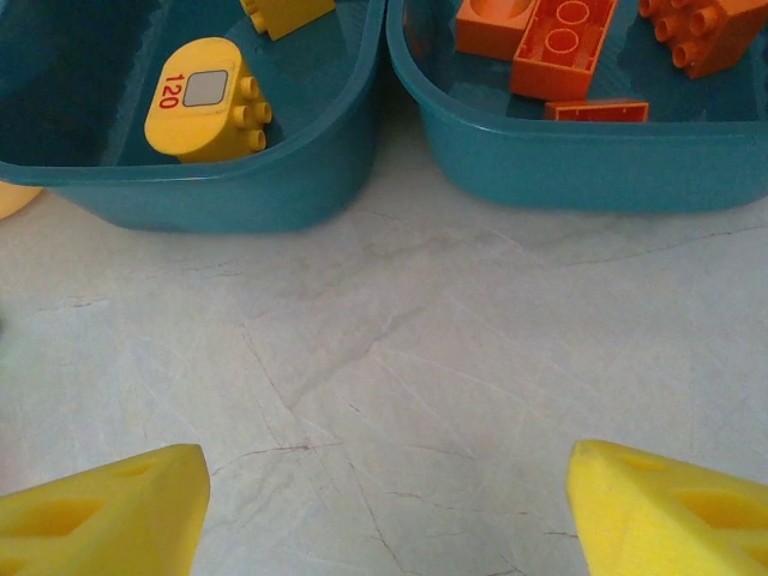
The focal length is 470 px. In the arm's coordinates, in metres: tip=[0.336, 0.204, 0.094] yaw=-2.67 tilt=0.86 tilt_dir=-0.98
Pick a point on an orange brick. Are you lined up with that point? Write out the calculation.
Orange brick: pixel (489, 24)
Where the gripper would land, going straight down: (418, 475)
Offset right in the image ≈ 0.040 m
Offset up in the image ≈ 0.185 m
Image right, in the arm's axes = (cos(yaw), sin(yaw)) = (cos(-2.67), sin(-2.67)) = (-0.891, -0.454)
Image up, in the arm's axes = (-sin(yaw), cos(yaw)) = (0.454, -0.891)
Move = offset right · image right + offset up · image up = 0.040 · (-0.891, -0.454) + 0.185 · (0.454, -0.891) = (0.048, -0.183) m
New position = tip + move = (0.336, 0.204) + (0.048, -0.183) = (0.384, 0.021) m
Length of the move = √(0.048² + (-0.183)²) = 0.189 m
Lined up (within 0.02 m)? 0.189 ≥ 0.02, so no
